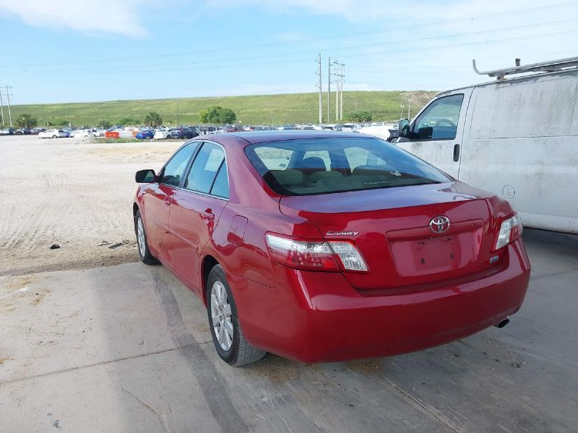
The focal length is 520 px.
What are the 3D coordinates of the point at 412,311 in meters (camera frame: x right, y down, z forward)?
(0.63, 0.49, 2.68)

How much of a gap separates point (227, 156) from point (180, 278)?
1236 millimetres

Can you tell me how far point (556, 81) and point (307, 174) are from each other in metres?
3.54

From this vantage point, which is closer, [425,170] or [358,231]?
[358,231]

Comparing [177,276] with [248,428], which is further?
[177,276]

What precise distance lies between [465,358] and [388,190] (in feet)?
4.38

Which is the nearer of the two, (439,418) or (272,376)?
(439,418)

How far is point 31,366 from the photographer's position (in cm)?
358

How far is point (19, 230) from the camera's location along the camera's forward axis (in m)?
8.38

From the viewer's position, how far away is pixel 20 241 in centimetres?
757

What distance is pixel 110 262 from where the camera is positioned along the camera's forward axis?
20.5 ft

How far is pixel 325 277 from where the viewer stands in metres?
2.63

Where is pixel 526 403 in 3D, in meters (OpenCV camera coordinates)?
(1.36, 1.07, 2.97)

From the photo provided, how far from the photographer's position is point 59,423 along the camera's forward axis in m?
2.91

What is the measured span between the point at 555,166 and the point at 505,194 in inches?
28.7

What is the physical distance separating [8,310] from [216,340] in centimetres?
224

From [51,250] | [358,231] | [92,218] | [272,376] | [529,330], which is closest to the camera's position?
[358,231]

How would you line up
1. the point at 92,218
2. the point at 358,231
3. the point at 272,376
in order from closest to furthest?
1. the point at 358,231
2. the point at 272,376
3. the point at 92,218

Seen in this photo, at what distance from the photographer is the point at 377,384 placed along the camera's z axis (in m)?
3.25

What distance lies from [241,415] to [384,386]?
2.98 ft

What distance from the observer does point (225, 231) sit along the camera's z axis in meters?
3.27

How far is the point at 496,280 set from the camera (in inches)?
116

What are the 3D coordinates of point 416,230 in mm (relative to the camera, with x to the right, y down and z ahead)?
(660, 72, 2699)
